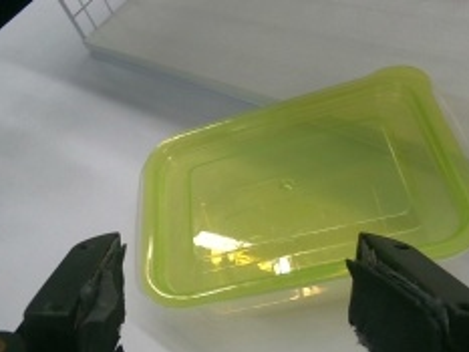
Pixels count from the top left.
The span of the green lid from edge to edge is six inches.
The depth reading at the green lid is nine inches.
